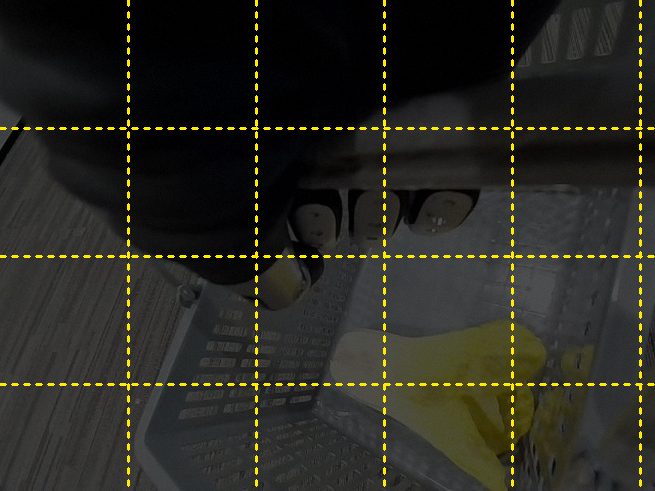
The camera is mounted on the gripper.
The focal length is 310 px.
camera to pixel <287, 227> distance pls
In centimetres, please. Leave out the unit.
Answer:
8.4
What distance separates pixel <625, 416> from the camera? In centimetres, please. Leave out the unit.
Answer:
12.7
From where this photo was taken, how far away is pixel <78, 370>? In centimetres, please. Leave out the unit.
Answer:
85.3
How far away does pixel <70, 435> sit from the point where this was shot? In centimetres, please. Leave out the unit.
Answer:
76.3
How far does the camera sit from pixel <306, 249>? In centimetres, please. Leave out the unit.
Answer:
10.4
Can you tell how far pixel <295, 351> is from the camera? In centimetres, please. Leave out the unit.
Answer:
33.3
